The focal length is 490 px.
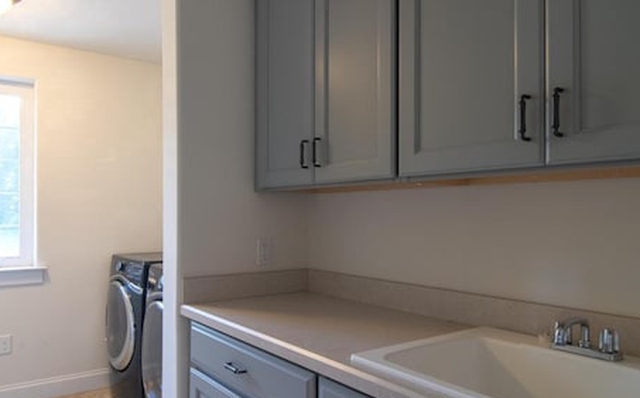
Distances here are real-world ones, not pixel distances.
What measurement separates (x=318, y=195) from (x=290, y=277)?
38 centimetres

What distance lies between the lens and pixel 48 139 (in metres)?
3.13

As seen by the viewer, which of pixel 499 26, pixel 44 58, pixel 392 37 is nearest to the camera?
pixel 499 26

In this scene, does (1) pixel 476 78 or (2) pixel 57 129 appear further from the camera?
(2) pixel 57 129

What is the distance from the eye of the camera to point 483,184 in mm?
1575

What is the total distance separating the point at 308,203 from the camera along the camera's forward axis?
2233mm

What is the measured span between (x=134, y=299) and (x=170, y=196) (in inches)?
47.1

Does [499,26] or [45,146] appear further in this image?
[45,146]

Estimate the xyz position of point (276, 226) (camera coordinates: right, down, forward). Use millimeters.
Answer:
(-195, 120, 2140)

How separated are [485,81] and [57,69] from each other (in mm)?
2980

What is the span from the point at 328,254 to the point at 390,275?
0.36m

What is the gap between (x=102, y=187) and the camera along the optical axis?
3.36 metres

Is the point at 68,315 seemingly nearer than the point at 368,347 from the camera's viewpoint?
No

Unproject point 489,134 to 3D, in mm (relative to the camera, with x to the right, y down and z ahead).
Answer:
(402, -155, 1215)

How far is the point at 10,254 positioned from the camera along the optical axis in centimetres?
306

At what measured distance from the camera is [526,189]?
58.7 inches

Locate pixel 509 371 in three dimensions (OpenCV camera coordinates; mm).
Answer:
(494, 456, 1356)

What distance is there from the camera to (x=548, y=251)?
1.43m

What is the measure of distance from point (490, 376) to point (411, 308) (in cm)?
42

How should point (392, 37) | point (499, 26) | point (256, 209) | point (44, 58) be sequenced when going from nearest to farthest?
point (499, 26) → point (392, 37) → point (256, 209) → point (44, 58)

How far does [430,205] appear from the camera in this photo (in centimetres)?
175

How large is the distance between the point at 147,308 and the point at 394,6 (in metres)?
2.05

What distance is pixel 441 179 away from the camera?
54.4 inches
